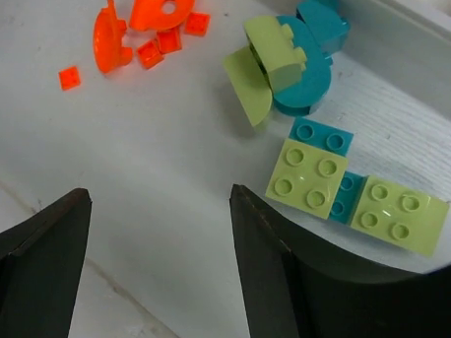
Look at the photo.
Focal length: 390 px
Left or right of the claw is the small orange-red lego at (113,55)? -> Left
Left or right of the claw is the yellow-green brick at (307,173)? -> Right
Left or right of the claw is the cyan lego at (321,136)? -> Right
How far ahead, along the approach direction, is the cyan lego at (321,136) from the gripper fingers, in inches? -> 2.6 inches
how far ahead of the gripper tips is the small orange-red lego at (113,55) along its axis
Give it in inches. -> 6.5 inches
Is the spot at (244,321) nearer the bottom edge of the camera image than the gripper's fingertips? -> Yes
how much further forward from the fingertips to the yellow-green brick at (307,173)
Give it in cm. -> 4.6 centimetres
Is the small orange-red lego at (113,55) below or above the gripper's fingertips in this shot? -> Above
